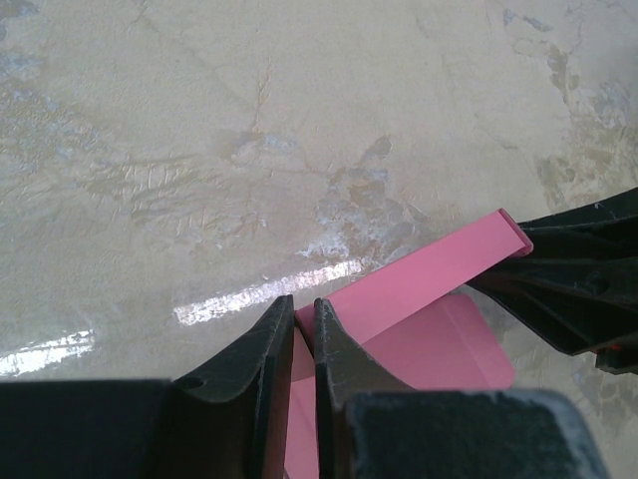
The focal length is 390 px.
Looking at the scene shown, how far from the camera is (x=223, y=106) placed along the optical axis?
0.825 feet

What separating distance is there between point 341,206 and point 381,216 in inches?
1.17

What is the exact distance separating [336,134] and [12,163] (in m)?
0.190

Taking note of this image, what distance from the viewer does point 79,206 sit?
205 millimetres

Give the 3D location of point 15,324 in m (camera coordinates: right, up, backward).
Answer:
(-0.146, -0.039, -0.180)

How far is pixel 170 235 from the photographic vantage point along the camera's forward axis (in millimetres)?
217

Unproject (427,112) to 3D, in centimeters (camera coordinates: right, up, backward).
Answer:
(8.2, 10.5, -31.3)

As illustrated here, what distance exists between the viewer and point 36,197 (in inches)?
7.83

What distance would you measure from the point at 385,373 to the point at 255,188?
183 mm

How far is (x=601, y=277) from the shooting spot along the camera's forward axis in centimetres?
16.5

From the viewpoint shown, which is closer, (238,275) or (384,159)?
(238,275)

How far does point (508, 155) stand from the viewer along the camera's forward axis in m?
0.333

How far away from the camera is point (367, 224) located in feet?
0.863

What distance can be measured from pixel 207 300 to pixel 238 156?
0.093 meters

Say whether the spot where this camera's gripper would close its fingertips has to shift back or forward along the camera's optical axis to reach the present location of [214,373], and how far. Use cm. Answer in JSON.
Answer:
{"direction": "back", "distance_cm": 7.0}

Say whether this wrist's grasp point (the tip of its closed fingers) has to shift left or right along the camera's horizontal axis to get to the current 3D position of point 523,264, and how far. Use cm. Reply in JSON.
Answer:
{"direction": "right", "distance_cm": 10.9}

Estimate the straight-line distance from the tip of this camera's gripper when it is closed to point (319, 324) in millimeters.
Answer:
37

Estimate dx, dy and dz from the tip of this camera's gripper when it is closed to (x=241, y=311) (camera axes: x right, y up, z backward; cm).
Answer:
(-3.9, -1.4, -7.0)

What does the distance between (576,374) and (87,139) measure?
366 millimetres

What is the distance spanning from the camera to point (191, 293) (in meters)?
0.212

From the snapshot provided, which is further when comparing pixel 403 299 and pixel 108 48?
pixel 108 48

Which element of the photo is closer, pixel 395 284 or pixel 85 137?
pixel 395 284

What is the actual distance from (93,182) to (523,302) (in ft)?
0.808

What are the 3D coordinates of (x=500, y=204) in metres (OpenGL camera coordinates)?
(0.142, 0.031, -0.313)

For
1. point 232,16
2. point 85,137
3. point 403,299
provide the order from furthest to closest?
point 232,16 > point 85,137 > point 403,299

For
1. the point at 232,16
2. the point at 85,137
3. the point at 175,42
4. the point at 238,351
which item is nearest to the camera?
the point at 238,351

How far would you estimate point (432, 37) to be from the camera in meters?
0.343
